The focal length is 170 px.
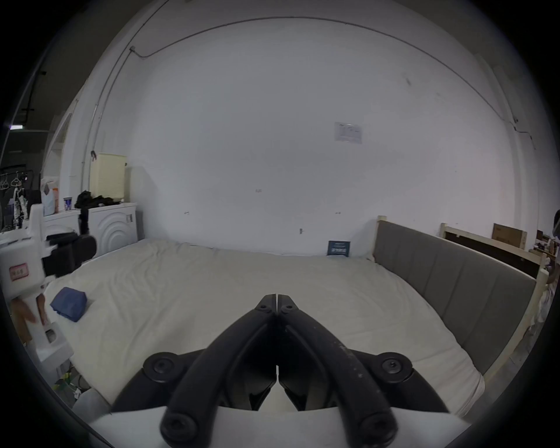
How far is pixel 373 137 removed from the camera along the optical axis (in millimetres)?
1085

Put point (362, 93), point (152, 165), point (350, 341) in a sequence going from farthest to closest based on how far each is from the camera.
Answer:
point (152, 165) → point (362, 93) → point (350, 341)

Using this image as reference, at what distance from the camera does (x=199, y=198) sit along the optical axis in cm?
127.8

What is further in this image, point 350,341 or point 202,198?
point 202,198

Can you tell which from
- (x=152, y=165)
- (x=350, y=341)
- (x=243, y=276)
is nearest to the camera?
(x=350, y=341)

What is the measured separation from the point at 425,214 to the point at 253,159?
1.597m

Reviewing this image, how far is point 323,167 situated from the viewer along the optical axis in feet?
3.829

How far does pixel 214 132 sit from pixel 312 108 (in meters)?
0.823

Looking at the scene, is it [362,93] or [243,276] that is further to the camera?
[362,93]

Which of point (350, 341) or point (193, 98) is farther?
point (193, 98)

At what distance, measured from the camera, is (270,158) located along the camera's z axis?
118.7cm

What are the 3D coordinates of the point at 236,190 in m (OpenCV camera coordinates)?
(-0.340, -0.266, 1.244)

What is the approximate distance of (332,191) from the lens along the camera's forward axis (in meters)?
1.189

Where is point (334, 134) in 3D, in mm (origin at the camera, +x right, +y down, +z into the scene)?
(422, -697, 1116)

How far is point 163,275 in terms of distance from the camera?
0.695m

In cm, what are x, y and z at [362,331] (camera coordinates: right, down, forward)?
(27.4, 35.7, 43.3)

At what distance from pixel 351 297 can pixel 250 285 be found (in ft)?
1.525

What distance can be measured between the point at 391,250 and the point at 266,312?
1.054 metres

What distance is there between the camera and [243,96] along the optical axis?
3.642 ft

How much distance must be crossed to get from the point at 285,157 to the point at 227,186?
500mm

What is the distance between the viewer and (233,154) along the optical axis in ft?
3.945

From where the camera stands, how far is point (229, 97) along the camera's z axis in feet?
3.667

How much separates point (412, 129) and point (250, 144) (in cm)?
145.7
